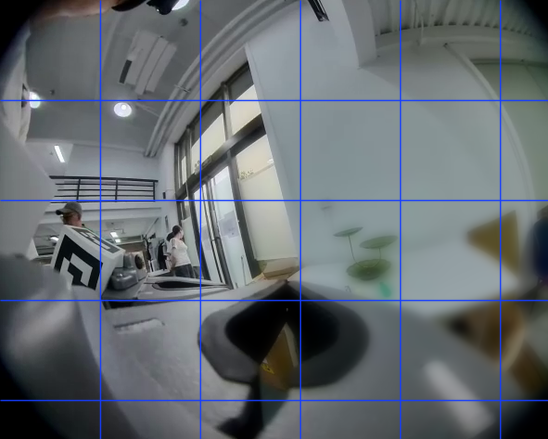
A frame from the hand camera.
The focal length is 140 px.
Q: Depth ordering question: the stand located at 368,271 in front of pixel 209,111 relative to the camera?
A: yes
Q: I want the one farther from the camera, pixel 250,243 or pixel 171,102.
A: Pixel 171,102 is deeper.
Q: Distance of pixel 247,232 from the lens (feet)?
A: About 6.7ft from the camera.
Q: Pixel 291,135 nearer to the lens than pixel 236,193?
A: yes
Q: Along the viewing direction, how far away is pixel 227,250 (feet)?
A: Maybe 7.8ft.
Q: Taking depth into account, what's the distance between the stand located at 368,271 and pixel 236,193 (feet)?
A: Approximately 6.3ft.
